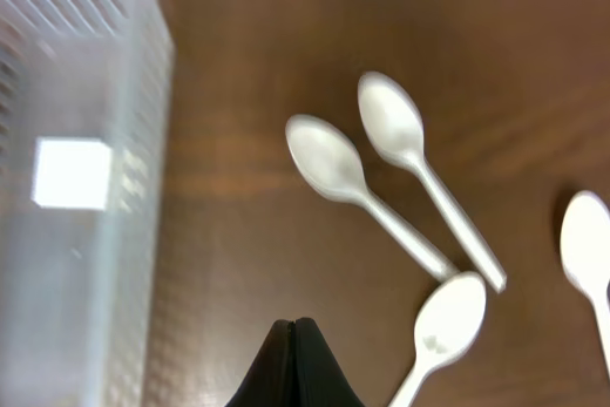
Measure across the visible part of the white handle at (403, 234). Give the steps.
Real span ≈ 8.1 cm
Opposite edges: (362, 196), (449, 276)
Apparent span = √((449 − 362)² + (276 − 196)²) = 118 px
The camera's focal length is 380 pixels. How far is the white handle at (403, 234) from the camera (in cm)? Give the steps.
Depth = focal length × real span ÷ apparent span = 380 × 8.1 ÷ 118 = 26.1 cm
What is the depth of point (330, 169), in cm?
26.7
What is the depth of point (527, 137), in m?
0.271
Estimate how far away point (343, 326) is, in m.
0.256
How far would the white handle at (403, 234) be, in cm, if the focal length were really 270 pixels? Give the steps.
Depth = focal length × real span ÷ apparent span = 270 × 8.1 ÷ 118 = 18.5 cm
